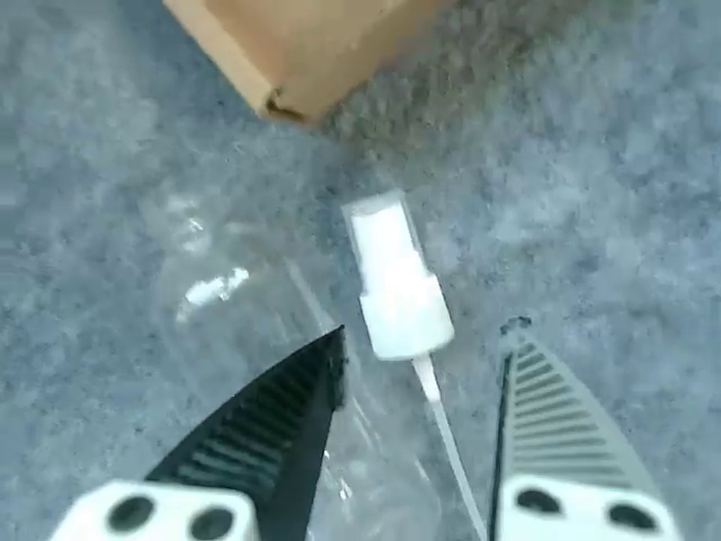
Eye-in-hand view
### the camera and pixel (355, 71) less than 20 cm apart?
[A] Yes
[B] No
A

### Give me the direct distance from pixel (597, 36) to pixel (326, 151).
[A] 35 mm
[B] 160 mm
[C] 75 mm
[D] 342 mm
C

